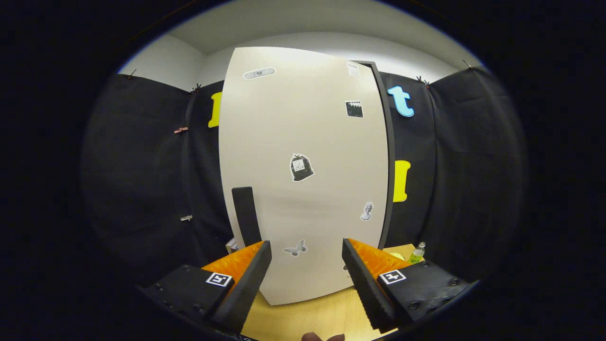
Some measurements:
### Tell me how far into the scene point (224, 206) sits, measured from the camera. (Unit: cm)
Approx. 84.6 centimeters.

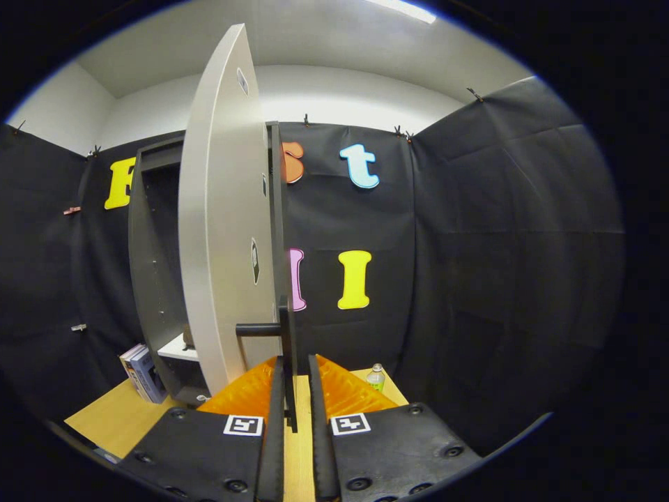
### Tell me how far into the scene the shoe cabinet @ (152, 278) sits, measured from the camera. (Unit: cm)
Approx. 44.4 centimeters.

